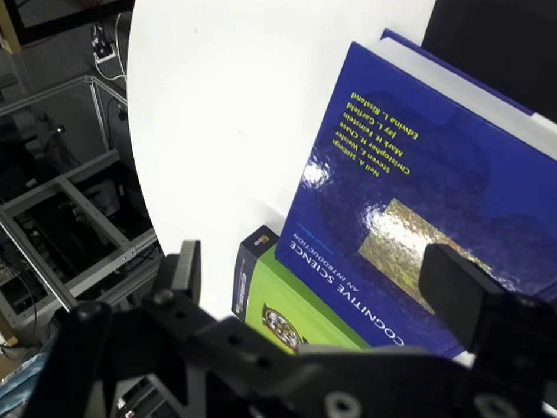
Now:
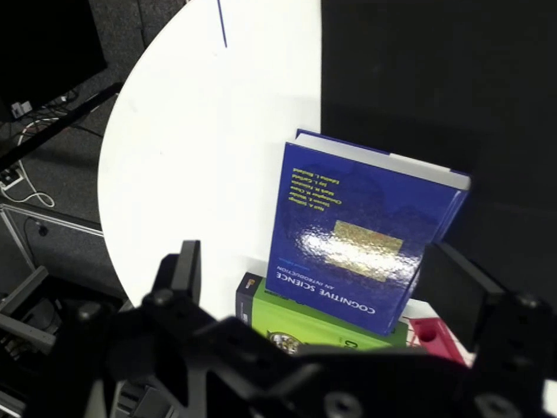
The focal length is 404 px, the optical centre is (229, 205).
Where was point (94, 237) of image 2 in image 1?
hidden
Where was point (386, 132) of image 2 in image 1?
[545, 69]
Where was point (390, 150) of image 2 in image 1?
[535, 108]
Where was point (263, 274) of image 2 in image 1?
[278, 234]
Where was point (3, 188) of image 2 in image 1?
[96, 61]
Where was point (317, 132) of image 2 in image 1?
[416, 42]
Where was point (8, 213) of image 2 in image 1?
[96, 88]
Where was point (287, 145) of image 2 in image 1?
[354, 47]
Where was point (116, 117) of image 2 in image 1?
out of view
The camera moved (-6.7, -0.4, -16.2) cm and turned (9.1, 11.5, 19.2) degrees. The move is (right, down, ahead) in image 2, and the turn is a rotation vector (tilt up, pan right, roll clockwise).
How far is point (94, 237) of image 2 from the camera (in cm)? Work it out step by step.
Match in image 1: hidden, so can't triangulate
Depth ≈ 226.1 cm
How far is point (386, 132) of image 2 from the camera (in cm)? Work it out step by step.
Match in image 1: (545, 69)
Lens distortion: small
With the camera's turn undone = (545, 69) rotated by (-9.1, -11.5, -19.2) degrees = (379, 79)
Parallax in y = 79 - 132 = -53 px
Pixels from centre = 79 - 205 = -126 px
Depth = (focal length × move down - pixels from centre × move ahead) / parallax = (404 × (-0.4) - (-126) × (-16.2)) / (-53) = (-161.6 - 2041.2) / (-53) = -2202.8 / (-53) = 41.6 cm
